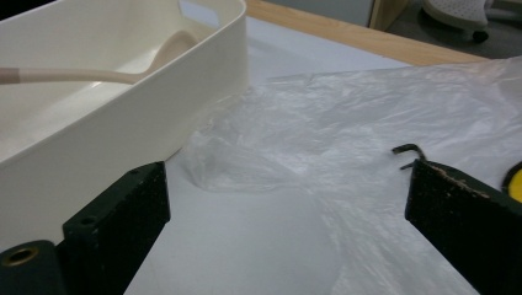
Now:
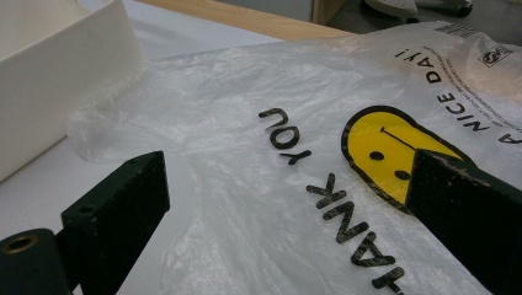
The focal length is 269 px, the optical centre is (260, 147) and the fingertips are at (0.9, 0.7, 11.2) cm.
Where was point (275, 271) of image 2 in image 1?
out of view
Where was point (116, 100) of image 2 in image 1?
[230, 121]
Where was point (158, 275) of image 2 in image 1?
out of view
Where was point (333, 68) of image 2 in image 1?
[483, 101]
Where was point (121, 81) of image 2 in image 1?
[236, 101]
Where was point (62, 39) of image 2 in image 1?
[197, 58]
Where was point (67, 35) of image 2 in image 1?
[202, 52]
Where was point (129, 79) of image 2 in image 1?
[245, 99]
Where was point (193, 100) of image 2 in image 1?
[317, 127]
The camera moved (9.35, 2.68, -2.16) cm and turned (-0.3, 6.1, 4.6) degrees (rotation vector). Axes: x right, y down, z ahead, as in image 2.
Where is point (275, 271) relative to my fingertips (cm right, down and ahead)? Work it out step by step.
In image 1: out of view, so can't triangulate
Estimated depth ≈ 18.2 cm
Right of the camera = (x - centre x) * depth / focal length = (275 - 260) * 18.2 / 269 = 1.0 cm
Down from the camera = (y - centre y) * depth / focal length = (271 - 147) * 18.2 / 269 = 8.4 cm
From the fingertips = (right, down, depth) - fingertips = (1.0, 8.4, 18.2) - (0.9, 0.7, 11.2) = (0.1, 7.7, 7.0) cm
Is that point where the fingertips would close? no
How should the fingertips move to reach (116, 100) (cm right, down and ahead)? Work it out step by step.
In image 1: (230, 121)
Lens distortion: small
Corrected for the turn = (230, 121) rotated by (0.3, -6.1, -4.6) degrees = (198, 123)
Shift in x = 198 - 116 = 82 px
Pixels from centre = 198 - 260 = -62 px
Depth = (focal length * move right - pixels from centre * move ahead) / shift = (269 * 9.35 - (-62) * (-2.16)) / 82 = (2515.15 - 133.92) / 82 = 2381.23 / 82 = 29.0 cm
Right of the camera ≈ -15.7 cm
Down from the camera ≈ -5.2 cm
From the fingertips = (right, down, depth) - fingertips = (-15.7, -5.2, 29.0) - (0.9, 0.7, 11.2) = (-16.6, -5.9, 17.8) cm
Is that point where the fingertips would close? no
